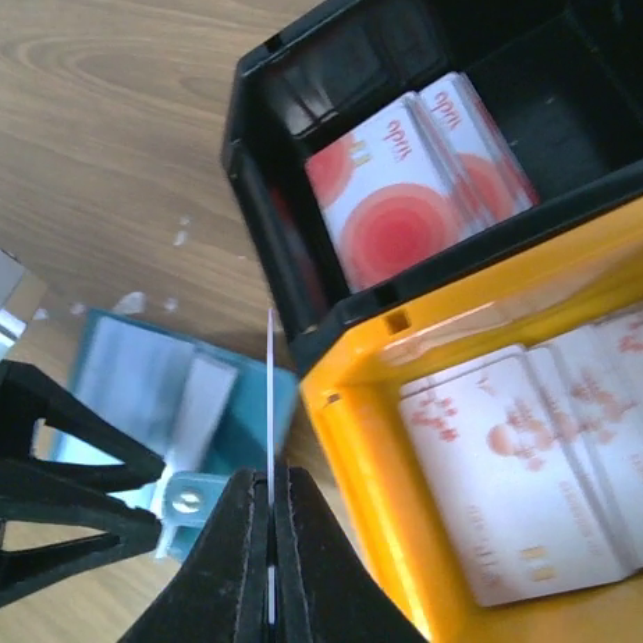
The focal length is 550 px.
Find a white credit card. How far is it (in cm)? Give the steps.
Pixel: (528, 537)
Endpoints: (466, 374), (555, 592)
Size in the image = √((555 − 466)² + (592 − 374)²) = 235 px
True size ≈ 8.4 cm
Depth = focal length × true size ÷ size in the image = 550 × 8.4 ÷ 235 = 19.7 cm
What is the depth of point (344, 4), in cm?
19.5
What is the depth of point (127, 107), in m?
0.351
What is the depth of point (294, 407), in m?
0.266
